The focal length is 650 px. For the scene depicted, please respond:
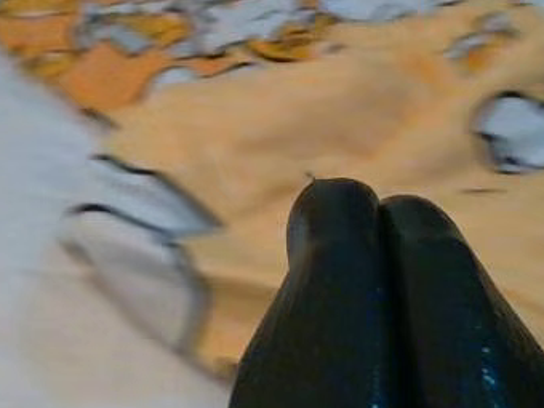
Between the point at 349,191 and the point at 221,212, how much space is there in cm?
29.7

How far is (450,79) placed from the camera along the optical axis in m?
0.537

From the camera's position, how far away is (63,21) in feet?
2.493

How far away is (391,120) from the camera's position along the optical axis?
0.458m

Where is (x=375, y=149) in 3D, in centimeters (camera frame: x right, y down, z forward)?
(7.1, -3.7, 44.3)

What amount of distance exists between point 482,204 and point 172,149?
20.0cm

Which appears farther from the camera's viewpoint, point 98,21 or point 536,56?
point 98,21

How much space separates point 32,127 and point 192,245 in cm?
29.7

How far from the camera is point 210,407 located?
346 millimetres

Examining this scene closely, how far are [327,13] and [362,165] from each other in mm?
390

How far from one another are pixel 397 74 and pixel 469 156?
86mm

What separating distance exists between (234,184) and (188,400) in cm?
12.7

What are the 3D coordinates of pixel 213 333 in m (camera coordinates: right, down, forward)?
(-0.029, 0.066, 0.343)

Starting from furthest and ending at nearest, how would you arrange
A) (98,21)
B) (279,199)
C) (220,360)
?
1. (98,21)
2. (279,199)
3. (220,360)

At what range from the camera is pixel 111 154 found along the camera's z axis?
40.9 centimetres

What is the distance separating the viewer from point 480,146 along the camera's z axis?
451 mm

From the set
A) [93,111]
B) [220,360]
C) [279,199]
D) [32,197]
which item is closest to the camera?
[220,360]

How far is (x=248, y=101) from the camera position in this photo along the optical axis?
1.444ft

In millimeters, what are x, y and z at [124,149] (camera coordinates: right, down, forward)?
(-91, -34, 411)

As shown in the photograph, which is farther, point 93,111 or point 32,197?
point 93,111

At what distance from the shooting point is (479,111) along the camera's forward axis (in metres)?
0.465

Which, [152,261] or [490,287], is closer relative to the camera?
[490,287]

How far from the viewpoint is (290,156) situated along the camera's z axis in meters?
0.426
